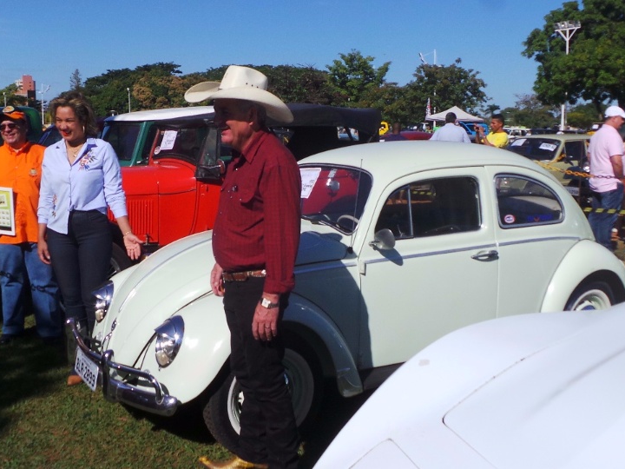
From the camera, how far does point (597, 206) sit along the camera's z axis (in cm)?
951

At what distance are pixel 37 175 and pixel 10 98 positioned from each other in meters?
47.7

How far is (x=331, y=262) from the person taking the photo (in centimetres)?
423

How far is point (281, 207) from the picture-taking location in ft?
10.1

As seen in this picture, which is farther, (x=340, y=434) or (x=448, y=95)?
(x=448, y=95)

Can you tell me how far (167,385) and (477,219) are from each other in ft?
7.34

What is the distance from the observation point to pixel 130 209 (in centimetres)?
727

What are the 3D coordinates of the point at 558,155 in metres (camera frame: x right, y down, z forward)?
(4.87, -1.57, 14.72)

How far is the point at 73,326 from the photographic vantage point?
4.48 metres

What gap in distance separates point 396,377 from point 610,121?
7.48 metres

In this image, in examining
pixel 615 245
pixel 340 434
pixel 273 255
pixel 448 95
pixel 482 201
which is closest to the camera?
pixel 340 434

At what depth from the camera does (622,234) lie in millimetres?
11513

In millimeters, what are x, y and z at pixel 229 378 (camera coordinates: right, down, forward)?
(-442, 766, 3924)

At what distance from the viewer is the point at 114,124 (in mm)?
9147

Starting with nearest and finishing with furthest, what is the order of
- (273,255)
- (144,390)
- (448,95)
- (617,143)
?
(273,255), (144,390), (617,143), (448,95)

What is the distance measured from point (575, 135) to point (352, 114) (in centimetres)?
702

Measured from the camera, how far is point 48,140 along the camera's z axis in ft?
39.0

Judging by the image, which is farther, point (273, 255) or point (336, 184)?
point (336, 184)

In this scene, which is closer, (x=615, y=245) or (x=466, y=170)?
(x=466, y=170)

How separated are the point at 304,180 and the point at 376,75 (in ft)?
101

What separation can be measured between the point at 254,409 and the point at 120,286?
168cm

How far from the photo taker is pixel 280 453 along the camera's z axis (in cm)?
338

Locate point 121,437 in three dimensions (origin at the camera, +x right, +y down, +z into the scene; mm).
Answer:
(-1140, 1213, 4392)
